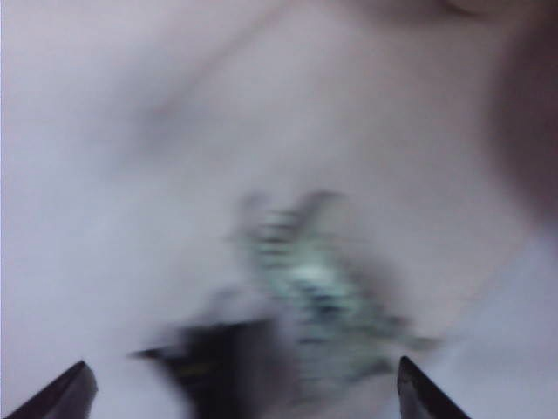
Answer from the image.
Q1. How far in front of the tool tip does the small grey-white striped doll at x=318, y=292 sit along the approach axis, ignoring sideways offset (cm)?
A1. 3.0 centimetres

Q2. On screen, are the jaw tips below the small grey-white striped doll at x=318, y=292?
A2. Yes

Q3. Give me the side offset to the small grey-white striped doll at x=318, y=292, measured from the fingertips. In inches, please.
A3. Right 0.8 inches

